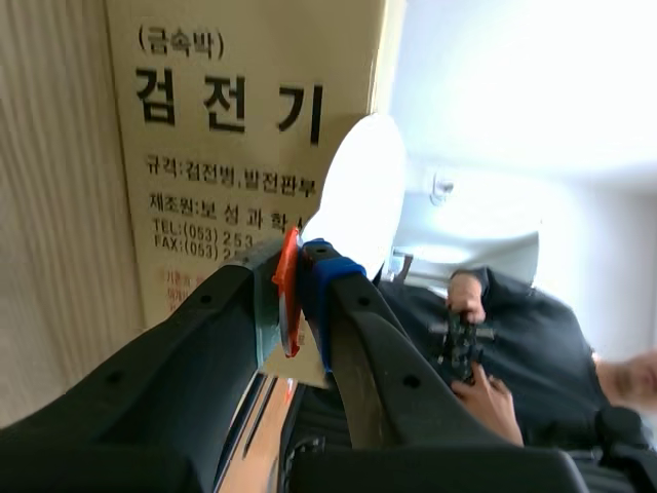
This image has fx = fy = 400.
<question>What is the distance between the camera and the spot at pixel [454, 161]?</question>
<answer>268.9 cm.</answer>
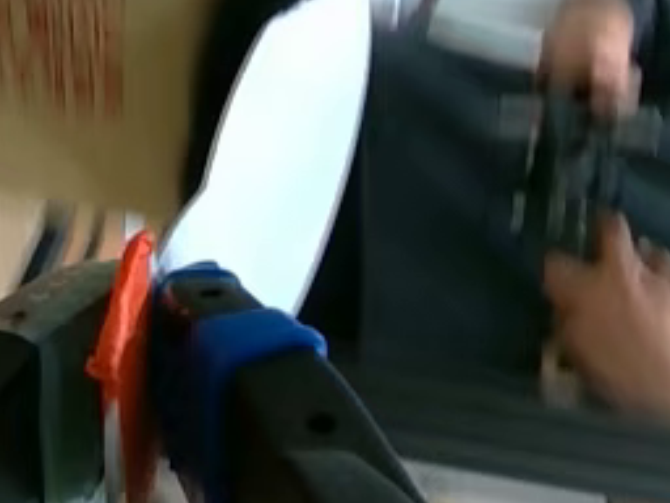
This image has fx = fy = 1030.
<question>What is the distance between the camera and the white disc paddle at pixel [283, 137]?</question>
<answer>15.1 cm.</answer>
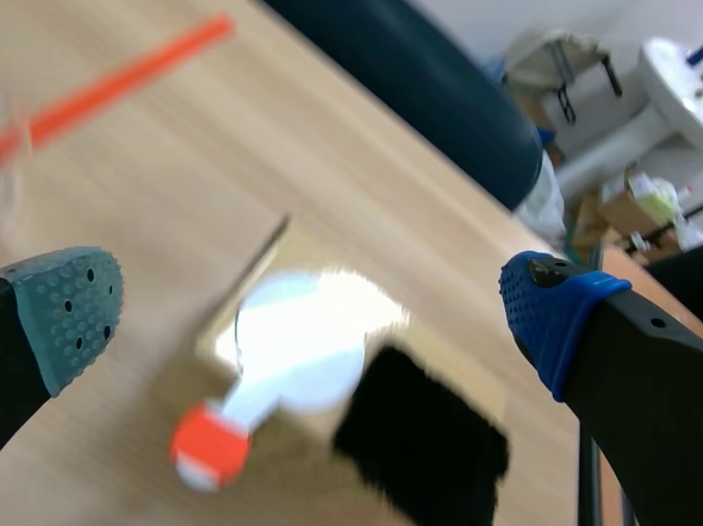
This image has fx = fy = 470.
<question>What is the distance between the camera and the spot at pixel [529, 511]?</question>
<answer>38.3 cm.</answer>
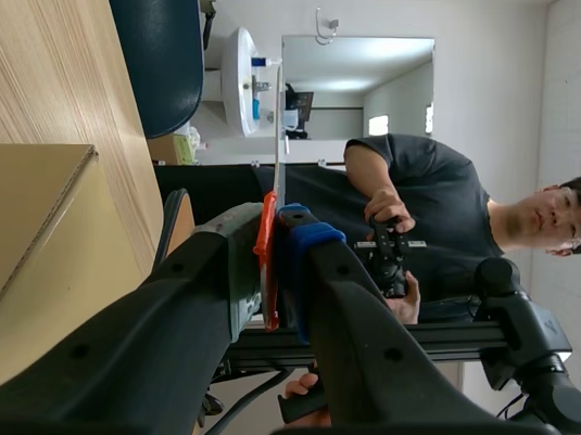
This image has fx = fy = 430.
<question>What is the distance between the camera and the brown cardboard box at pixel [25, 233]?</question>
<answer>13.5 cm.</answer>
